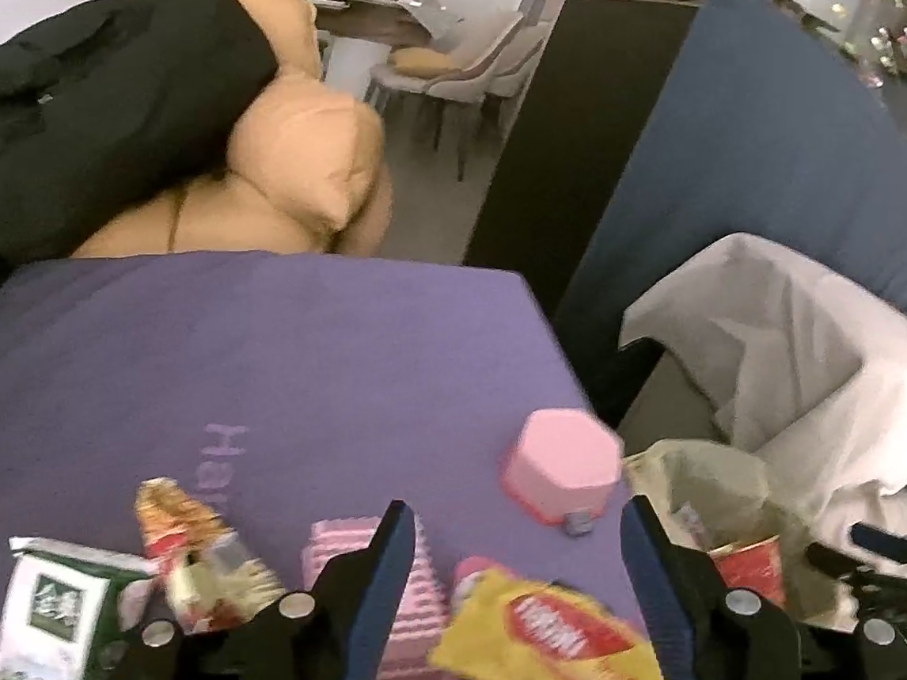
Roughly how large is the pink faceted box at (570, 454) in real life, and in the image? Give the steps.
Actual span ≈ 7.0 cm
Edges: (538, 519), (590, 415)
Span in the image = √((590 − 538)² + (519 − 415)²) = 116 px
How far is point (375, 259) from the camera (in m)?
0.415
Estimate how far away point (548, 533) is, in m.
0.264
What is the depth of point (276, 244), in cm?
45.5
